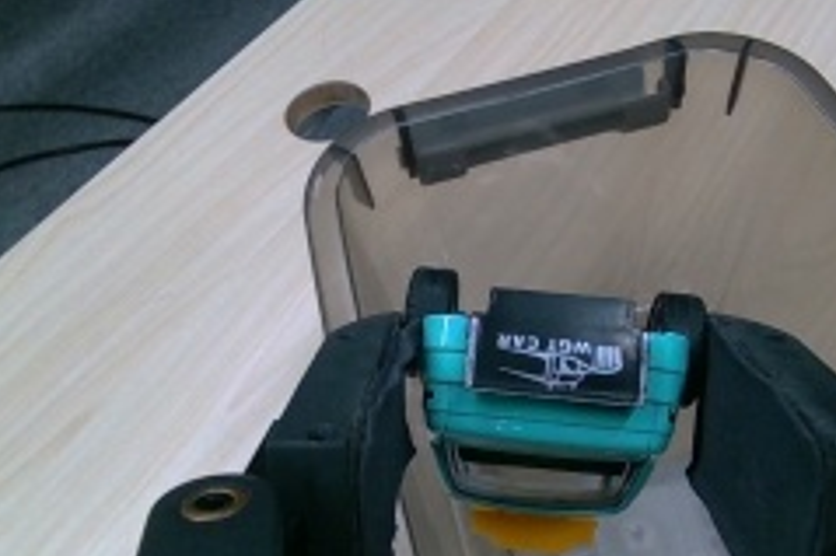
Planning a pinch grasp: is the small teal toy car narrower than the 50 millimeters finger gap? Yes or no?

yes

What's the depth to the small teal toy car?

99 millimeters

